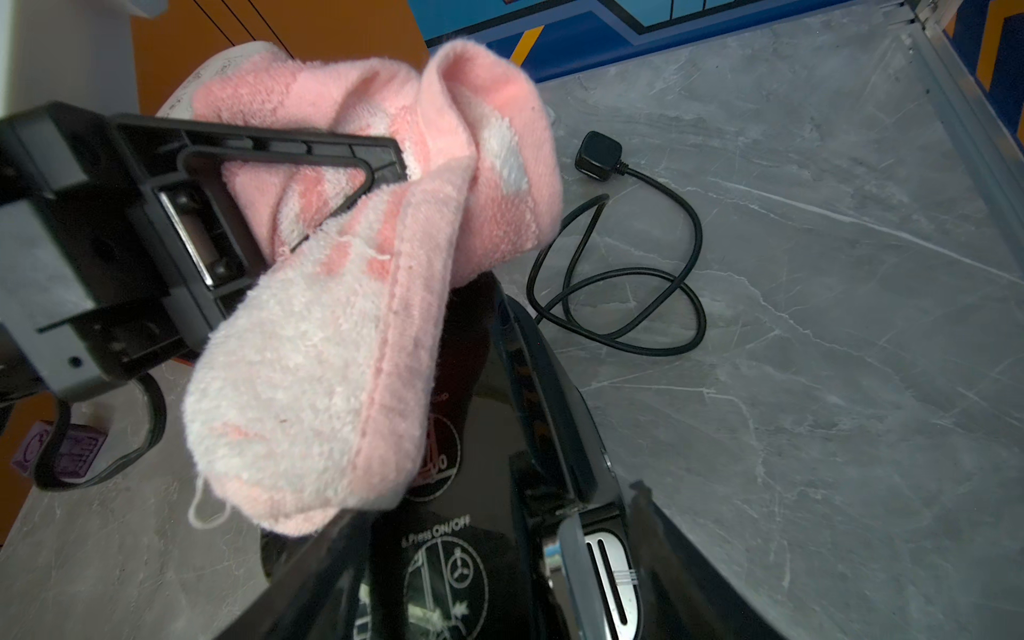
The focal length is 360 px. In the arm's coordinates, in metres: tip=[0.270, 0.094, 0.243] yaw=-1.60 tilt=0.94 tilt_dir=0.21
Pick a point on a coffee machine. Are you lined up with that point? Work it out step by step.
Coffee machine: at (488, 381)
Spot straight below the gripper: (503, 517)
Error right in the image: about -0.004 m
Error up in the image: about 0.034 m
Image right, in the arm's axes = (cos(yaw), sin(yaw)) = (cos(-1.60), sin(-1.60)) = (-0.029, -1.000)
Image up, in the arm's axes = (-sin(yaw), cos(yaw)) = (1.000, -0.029)
Move = error right * image right + error up * image up = -0.004 * (-0.029, -1.000) + 0.034 * (1.000, -0.029) = (0.034, 0.003) m
Goal = tip + move = (0.270, 0.094) + (0.034, 0.003) = (0.304, 0.097) m
Distance to move = sqrt(0.034^2 + 0.003^2) = 0.034 m
Lined up (within 0.02 m)? 0.034 >= 0.02, so no
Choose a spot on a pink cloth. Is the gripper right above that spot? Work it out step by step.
Pink cloth: at (332, 359)
Spot straight below the gripper: (503, 517)
Error right in the image: about -0.030 m
Error up in the image: about 0.031 m
Image right, in the arm's axes = (cos(yaw), sin(yaw)) = (cos(-1.60), sin(-1.60)) = (-0.029, -1.000)
Image up, in the arm's axes = (-sin(yaw), cos(yaw)) = (1.000, -0.029)
Move = error right * image right + error up * image up = -0.030 * (-0.029, -1.000) + 0.031 * (1.000, -0.029) = (0.032, 0.029) m
Goal = tip + move = (0.270, 0.094) + (0.032, 0.029) = (0.302, 0.123) m
Distance to move = sqrt(0.032^2 + 0.029^2) = 0.043 m
Lined up (within 0.02 m)? 0.043 >= 0.02, so no
